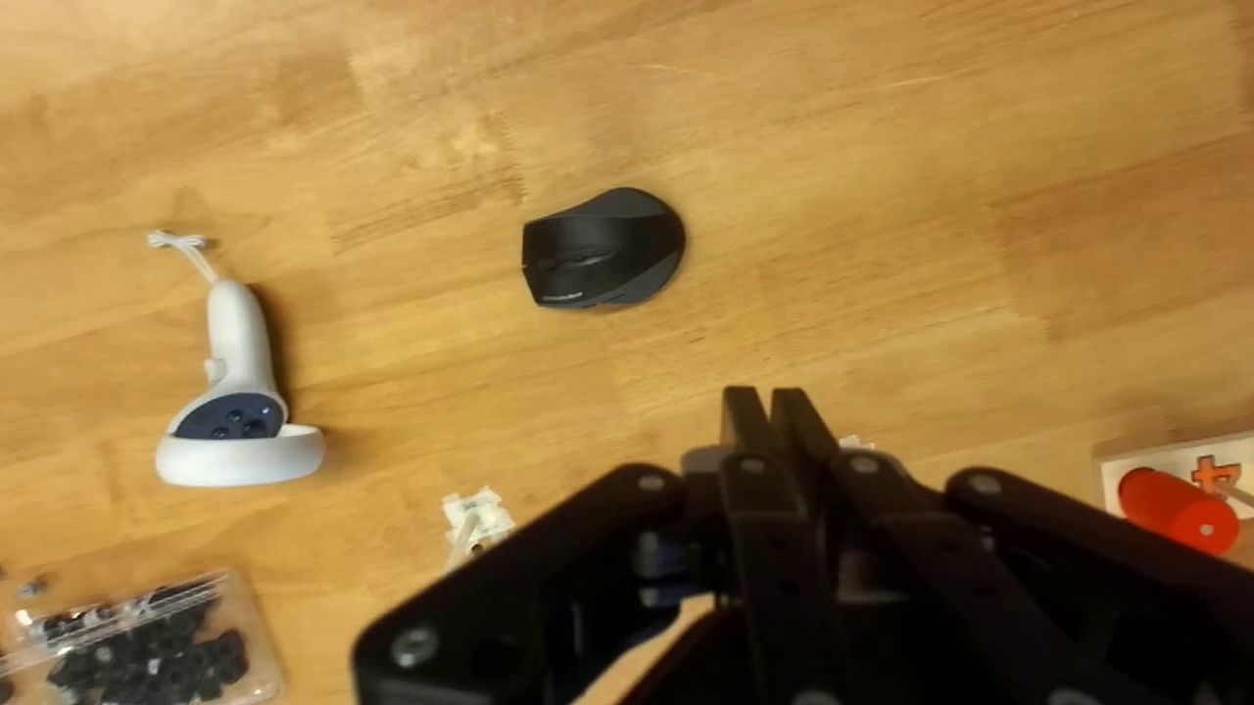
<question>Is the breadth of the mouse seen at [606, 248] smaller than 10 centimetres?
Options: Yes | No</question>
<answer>Yes</answer>
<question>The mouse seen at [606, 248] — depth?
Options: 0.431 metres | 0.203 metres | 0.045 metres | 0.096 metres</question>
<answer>0.431 metres</answer>
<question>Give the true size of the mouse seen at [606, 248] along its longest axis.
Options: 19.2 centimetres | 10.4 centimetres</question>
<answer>10.4 centimetres</answer>
